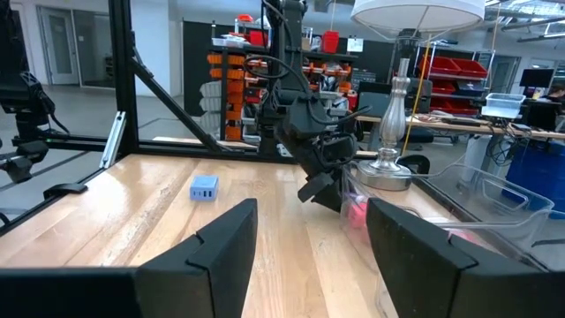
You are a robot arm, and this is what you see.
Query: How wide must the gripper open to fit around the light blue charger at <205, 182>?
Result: Probably around 1.9 inches.
